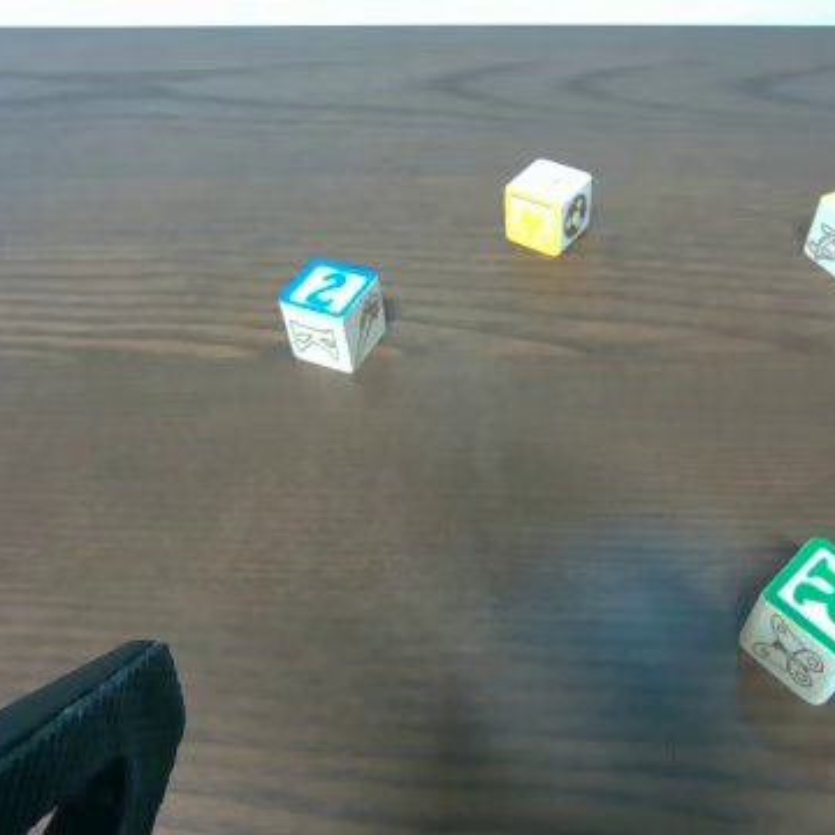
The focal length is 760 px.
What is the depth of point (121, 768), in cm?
8.3
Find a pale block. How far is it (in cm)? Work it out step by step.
Pixel: (335, 293)
Opposite edges: (281, 306), (386, 326)
Span in pixels = √((386 − 281)² + (326 − 306)²) = 107 px
True span ≈ 4.4 cm
Depth = focal length × true span ÷ span in pixels = 760 × 4.4 ÷ 107 = 31.3 cm
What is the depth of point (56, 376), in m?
0.303
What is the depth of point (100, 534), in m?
0.254
